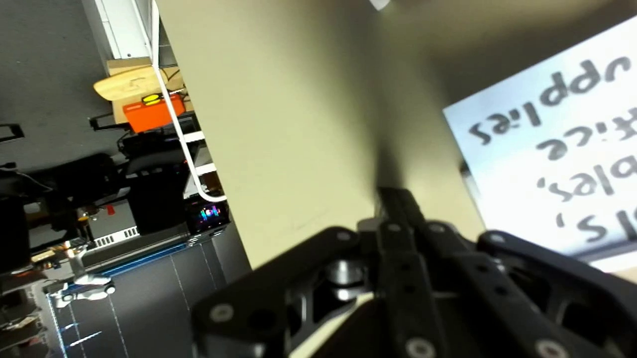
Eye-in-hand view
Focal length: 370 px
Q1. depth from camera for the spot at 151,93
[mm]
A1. About 1122 millimetres from the camera.

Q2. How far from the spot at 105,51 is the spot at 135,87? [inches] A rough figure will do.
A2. About 5 inches.

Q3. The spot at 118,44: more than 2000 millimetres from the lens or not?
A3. no

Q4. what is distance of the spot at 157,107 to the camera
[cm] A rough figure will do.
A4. Around 116 centimetres.

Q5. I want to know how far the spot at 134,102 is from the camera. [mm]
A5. Its depth is about 1140 millimetres.

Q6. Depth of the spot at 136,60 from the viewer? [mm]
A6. Roughly 986 millimetres.

